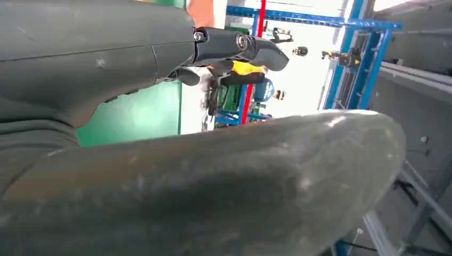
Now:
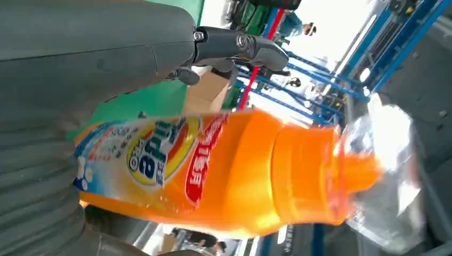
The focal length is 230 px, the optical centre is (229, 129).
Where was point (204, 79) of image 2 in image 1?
hidden
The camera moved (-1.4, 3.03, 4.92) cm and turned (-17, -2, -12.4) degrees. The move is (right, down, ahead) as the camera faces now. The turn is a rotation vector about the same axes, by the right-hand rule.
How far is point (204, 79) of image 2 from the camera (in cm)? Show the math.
Match in image 1: hidden, so can't triangulate
Estimated depth ≈ 106.1 cm
